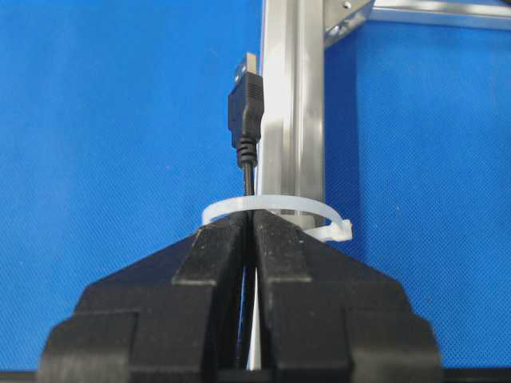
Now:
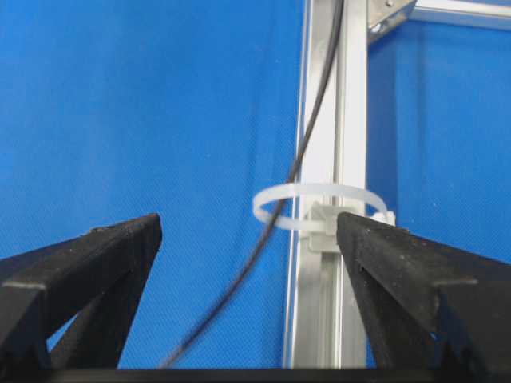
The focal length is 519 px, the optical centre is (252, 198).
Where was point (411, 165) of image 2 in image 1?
[374, 169]
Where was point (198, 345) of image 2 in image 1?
hidden
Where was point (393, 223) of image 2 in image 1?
[350, 233]
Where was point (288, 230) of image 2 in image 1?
hidden
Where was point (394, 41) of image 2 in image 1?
[355, 42]
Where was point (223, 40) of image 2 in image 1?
[179, 47]
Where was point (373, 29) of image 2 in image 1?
[330, 31]
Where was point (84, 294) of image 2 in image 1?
on the gripper
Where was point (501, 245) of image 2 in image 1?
[467, 247]
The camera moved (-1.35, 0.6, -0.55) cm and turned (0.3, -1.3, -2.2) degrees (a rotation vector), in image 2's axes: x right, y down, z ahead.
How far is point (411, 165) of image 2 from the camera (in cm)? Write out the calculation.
Same point in image 1: (374, 169)
Lens distortion: small
With the camera's turn undone = (374, 169) rotated by (-0.3, 1.3, 2.2) degrees = (387, 177)
Shift in x = 387 - 411 = -24 px
Pixels from centre = 387 - 252 = 135 px
Depth = (focal length × move right - pixels from centre × move ahead) / shift = (519 × (-1.35) - 135 × (-0.55)) / (-24) = (-700.65 - (-74.25)) / (-24) = -626.4 / (-24) = 26.1 cm
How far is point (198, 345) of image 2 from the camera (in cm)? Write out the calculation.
Same point in image 1: hidden, so can't triangulate
Depth ≈ 22.4 cm
